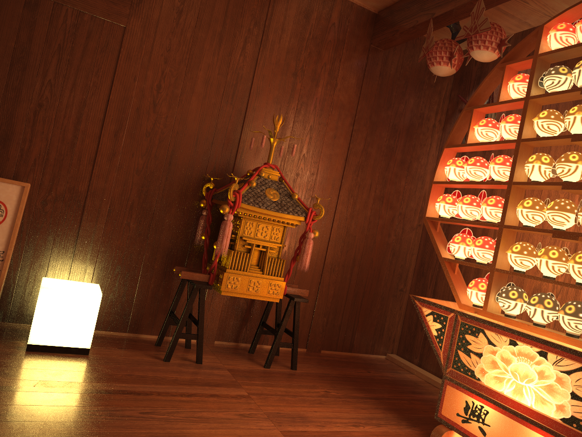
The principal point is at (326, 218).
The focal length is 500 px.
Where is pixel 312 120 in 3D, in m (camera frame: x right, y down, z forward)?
(-0.09, -0.69, 3.53)

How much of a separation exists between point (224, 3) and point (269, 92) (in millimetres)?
608

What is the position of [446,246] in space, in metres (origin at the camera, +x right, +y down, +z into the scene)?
(0.71, 0.16, 2.95)

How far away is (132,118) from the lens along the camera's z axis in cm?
298

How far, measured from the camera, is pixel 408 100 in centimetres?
389

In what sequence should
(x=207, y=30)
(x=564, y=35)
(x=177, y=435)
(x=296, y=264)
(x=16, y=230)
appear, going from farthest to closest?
1. (x=296, y=264)
2. (x=207, y=30)
3. (x=16, y=230)
4. (x=564, y=35)
5. (x=177, y=435)

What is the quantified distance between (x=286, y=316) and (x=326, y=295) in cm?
68

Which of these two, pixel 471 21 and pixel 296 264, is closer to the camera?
pixel 471 21

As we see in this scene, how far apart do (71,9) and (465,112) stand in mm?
2307

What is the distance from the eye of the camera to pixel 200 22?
313 centimetres

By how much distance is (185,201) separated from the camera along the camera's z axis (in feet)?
10.4

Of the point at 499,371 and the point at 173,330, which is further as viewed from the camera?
the point at 173,330

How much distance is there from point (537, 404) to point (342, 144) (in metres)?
2.20

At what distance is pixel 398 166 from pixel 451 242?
122 cm

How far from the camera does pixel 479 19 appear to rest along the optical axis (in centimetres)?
252

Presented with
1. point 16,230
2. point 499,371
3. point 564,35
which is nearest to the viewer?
point 499,371

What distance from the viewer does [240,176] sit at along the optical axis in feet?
10.8

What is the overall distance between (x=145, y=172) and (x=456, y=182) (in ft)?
6.07

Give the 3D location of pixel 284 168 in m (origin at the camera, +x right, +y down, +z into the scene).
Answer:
(-0.29, -0.34, 3.45)

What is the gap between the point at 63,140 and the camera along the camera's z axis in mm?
2826

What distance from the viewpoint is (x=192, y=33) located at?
3.11m

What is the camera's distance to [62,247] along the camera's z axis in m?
2.86

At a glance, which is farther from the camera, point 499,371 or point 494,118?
point 494,118
